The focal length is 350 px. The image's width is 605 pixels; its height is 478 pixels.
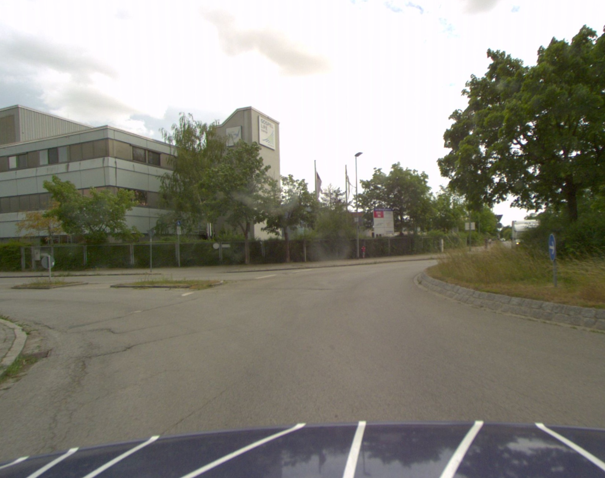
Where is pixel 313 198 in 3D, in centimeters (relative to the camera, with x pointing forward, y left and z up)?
(2368, -93, 273)

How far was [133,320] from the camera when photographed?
8939 mm

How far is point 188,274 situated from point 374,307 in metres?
16.8

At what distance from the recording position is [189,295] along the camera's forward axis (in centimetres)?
1260

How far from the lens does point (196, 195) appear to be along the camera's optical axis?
3472 cm

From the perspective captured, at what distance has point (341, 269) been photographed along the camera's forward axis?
2023 cm

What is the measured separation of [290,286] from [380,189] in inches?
824

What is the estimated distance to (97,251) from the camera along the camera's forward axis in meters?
26.6

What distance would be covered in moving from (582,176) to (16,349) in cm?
1364

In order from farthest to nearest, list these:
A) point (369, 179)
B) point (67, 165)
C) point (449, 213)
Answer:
point (449, 213)
point (67, 165)
point (369, 179)

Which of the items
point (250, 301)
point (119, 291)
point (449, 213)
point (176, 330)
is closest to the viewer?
point (176, 330)

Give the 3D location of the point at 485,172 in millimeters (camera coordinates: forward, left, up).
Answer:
(11621, -6693, 2434)

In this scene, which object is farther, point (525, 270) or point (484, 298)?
point (525, 270)

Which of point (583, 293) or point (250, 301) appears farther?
point (250, 301)

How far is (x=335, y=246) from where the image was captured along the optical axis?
27312 mm

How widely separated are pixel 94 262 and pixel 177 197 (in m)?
10.3

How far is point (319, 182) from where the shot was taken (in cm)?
3231

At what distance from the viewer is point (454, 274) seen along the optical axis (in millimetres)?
9481

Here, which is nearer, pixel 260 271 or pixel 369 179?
pixel 260 271

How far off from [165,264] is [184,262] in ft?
4.25

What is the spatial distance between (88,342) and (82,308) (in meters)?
4.60

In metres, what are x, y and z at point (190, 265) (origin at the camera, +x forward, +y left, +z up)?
(26.31, 7.55, -1.90)

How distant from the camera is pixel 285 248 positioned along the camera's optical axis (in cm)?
2608
